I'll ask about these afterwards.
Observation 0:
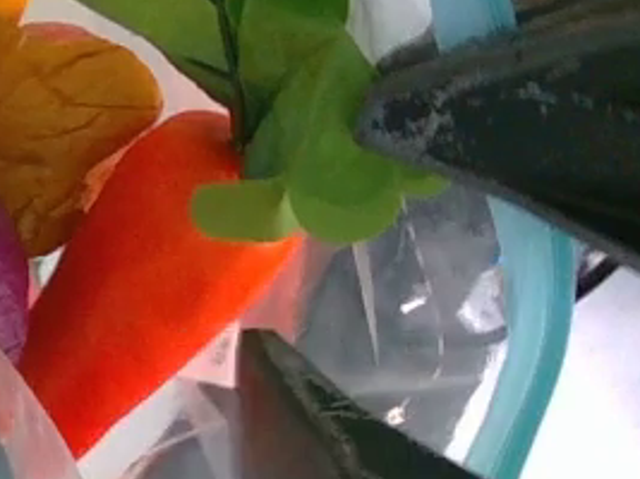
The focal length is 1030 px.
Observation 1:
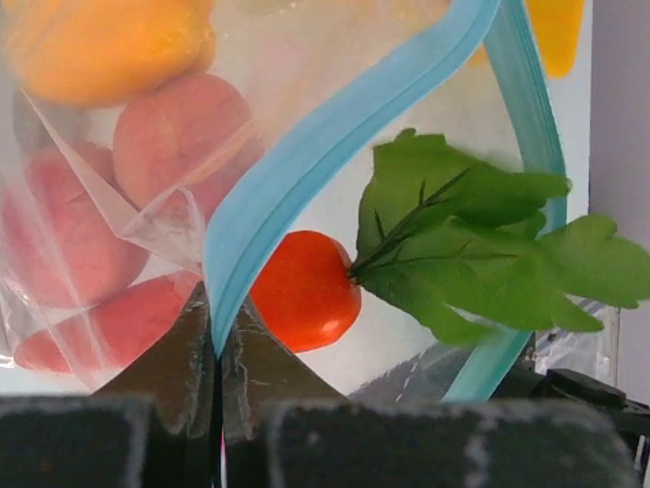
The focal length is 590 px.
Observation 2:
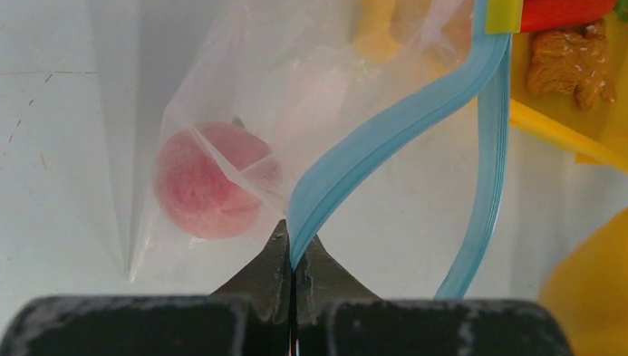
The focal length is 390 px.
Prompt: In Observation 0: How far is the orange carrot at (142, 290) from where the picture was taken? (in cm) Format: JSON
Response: {"result_cm": 20.2}

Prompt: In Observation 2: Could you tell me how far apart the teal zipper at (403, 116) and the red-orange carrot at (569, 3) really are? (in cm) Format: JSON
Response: {"result_cm": 37.4}

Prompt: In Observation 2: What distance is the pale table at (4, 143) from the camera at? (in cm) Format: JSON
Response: {"result_cm": 23.9}

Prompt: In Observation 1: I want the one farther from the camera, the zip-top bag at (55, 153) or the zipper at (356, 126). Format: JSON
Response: {"result": "zip-top bag"}

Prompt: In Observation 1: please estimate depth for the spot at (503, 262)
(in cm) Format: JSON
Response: {"result_cm": 16.6}

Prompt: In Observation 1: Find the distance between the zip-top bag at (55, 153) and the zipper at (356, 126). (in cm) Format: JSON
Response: {"result_cm": 18.0}

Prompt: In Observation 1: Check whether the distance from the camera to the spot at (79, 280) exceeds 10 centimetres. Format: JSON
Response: {"result": true}

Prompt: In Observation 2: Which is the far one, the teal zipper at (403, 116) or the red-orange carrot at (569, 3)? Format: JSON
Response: {"result": "red-orange carrot"}

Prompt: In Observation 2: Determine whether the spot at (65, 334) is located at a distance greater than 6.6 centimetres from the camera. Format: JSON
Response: {"result": false}

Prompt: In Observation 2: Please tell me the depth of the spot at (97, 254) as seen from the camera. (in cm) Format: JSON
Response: {"result_cm": 26.8}

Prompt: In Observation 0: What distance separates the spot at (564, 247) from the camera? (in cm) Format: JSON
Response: {"result_cm": 18.5}

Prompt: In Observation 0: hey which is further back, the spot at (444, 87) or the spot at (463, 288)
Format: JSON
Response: {"result": "spot at (463, 288)"}

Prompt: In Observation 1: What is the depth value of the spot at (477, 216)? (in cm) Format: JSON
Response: {"result_cm": 17.2}

